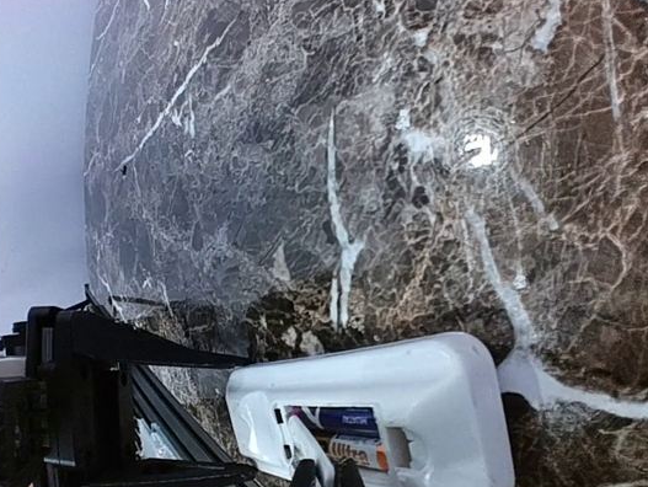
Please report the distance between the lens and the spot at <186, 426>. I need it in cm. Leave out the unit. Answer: 28.4
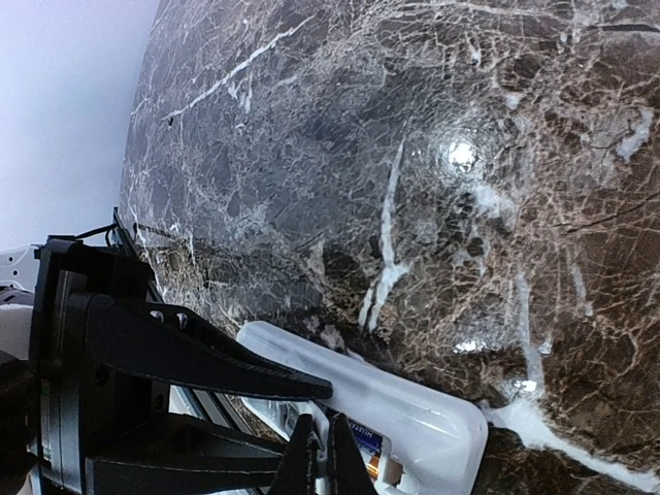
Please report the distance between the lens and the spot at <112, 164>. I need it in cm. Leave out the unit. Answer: 59.9
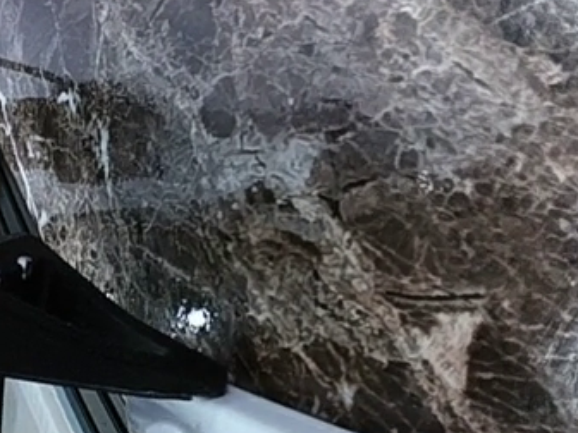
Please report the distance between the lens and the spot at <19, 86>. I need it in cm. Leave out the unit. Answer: 30.5
